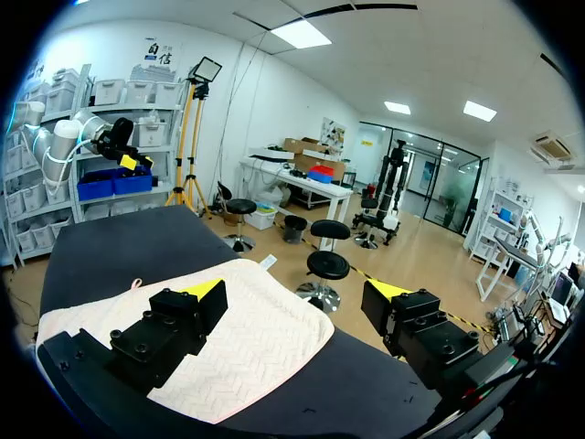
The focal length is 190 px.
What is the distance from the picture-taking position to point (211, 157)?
2.301m

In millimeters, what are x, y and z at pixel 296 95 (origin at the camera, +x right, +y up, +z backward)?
(-10, 2186, -2964)

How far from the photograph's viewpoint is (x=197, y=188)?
2.009m

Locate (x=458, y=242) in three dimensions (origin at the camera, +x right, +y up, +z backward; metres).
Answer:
(3.517, -0.553, -3.081)

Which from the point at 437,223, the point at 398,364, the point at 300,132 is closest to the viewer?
the point at 398,364

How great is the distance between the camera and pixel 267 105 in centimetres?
263.8

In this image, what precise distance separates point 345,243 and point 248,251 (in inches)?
49.71

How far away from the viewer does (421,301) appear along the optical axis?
0.220ft

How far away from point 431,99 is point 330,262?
3.200 m

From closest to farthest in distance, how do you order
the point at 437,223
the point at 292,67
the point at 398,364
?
1. the point at 398,364
2. the point at 292,67
3. the point at 437,223

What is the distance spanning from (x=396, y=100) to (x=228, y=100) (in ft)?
10.133

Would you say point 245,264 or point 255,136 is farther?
point 255,136

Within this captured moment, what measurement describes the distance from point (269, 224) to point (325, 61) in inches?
104.02

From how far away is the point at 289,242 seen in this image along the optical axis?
2.173 m

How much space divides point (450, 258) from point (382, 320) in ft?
11.240

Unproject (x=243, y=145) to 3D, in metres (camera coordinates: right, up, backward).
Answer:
(-0.792, 1.058, -2.636)

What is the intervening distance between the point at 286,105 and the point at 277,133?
53.0 cm

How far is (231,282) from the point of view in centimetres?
44.0

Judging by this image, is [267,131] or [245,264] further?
[267,131]

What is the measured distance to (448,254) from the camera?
2497 mm

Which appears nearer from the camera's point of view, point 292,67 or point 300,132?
point 292,67

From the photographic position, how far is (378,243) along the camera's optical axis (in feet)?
8.397

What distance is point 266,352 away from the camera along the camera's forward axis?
28.4cm
